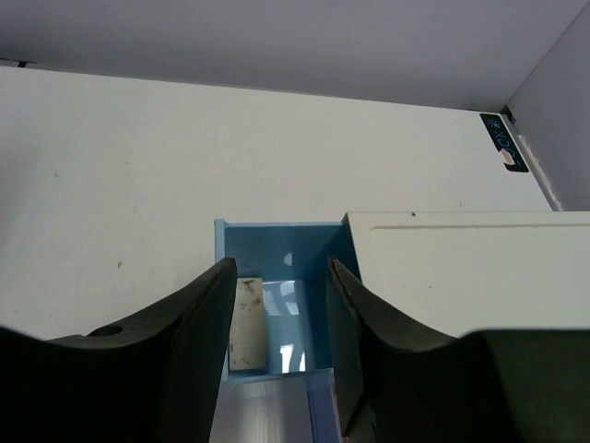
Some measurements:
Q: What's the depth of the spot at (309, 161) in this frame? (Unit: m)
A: 0.415 m
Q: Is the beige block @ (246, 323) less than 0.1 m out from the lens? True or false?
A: False
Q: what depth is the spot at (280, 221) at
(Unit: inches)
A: 14.4 in
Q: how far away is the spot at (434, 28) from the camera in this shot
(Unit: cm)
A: 46.7 cm
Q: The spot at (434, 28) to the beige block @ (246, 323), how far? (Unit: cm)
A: 45.8 cm
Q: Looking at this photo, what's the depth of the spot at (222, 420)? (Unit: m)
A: 0.263 m
